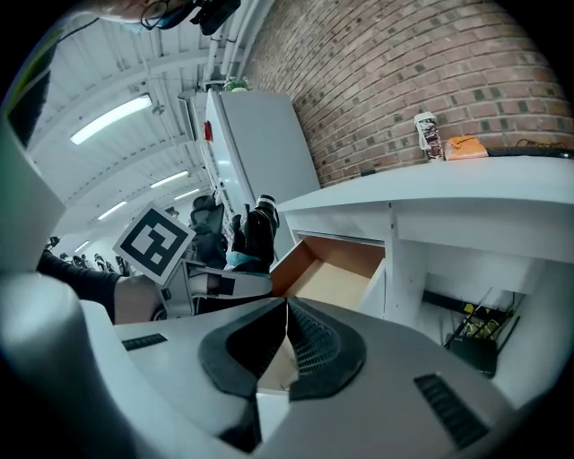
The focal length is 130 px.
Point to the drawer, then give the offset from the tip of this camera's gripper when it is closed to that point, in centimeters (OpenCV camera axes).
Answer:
(336, 273), offset (14.7, 7.3, 26.2)

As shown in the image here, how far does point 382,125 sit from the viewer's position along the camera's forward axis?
0.456 meters

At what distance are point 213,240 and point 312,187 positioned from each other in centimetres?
96.8

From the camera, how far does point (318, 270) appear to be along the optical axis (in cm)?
42.5

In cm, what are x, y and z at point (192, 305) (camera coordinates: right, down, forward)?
(-9.7, 7.6, 11.1)

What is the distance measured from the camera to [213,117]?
58.5cm

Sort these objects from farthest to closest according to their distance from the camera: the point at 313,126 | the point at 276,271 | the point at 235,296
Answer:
1. the point at 313,126
2. the point at 276,271
3. the point at 235,296

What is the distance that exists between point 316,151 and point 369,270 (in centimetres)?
87.0

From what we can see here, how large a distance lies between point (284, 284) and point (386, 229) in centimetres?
34.7

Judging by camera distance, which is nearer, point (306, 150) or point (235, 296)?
point (235, 296)

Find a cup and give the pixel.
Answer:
[430,137]

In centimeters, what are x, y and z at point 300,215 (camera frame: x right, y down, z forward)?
(3.2, -3.9, 35.4)

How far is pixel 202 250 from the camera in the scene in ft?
3.475

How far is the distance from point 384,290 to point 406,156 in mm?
598

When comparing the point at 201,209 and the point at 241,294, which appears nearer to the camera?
the point at 241,294

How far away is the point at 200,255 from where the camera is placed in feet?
3.429

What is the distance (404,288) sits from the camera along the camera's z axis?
0.228m

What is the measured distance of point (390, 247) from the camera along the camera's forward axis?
175 mm

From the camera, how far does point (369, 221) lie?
19.2 cm
